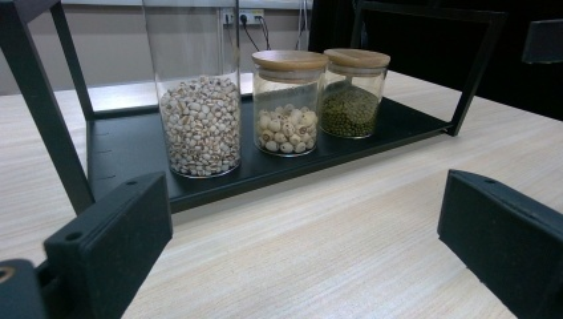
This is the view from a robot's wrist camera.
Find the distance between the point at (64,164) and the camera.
15.9 cm.
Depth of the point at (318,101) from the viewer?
28.3 cm.
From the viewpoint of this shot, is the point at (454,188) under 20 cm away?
Yes.
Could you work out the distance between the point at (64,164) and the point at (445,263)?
24.0 cm.
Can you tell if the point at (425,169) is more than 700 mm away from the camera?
No.
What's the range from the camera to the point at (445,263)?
18.9 cm.
